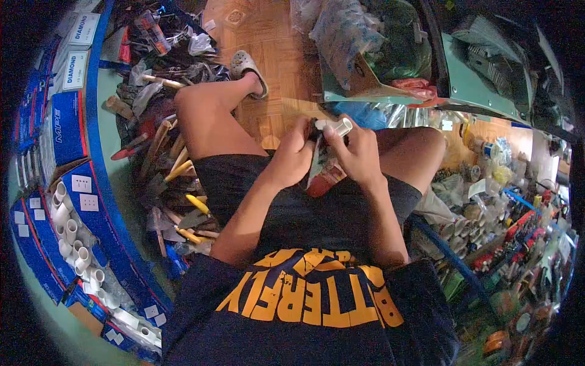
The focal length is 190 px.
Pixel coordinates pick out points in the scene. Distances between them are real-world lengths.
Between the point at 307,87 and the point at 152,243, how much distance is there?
102.9cm

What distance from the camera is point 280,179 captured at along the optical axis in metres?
0.286

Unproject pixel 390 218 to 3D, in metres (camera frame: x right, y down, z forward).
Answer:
(0.180, 0.064, 0.332)

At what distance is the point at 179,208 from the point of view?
0.722 m

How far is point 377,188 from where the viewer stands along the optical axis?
0.304 metres

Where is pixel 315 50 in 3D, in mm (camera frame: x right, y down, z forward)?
(86, -651, 733)

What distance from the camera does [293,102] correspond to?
2.747 feet

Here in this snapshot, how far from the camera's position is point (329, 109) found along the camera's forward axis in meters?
0.805

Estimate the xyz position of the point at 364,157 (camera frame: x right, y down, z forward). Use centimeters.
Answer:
(10.5, -4.5, 27.9)

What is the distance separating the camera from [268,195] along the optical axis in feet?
0.997

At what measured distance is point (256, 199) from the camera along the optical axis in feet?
0.970

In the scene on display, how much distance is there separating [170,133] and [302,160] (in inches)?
25.74

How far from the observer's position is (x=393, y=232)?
1.117 feet

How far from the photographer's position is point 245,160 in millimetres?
383

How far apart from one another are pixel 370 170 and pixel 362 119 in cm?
58.9
